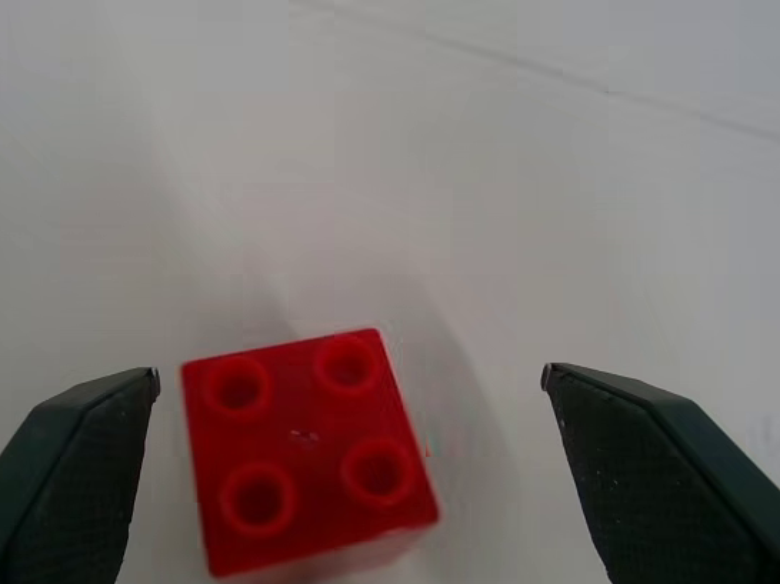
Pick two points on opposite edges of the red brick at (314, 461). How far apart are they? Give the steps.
Real size ≈ 3.5 cm
Opposite edges: (195, 485), (417, 441)
Apparent size = sqrt((417 - 195)^2 + (485 - 441)^2) = 226 px
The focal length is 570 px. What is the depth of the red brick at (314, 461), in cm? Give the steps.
Depth = focal length * real size / apparent size = 570 * 3.5 / 226 = 8.8 cm
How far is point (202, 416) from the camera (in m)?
0.092
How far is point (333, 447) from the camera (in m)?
0.090
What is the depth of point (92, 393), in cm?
7.9
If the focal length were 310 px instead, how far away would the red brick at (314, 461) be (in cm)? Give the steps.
Depth = focal length * real size / apparent size = 310 * 3.5 / 226 = 4.8 cm
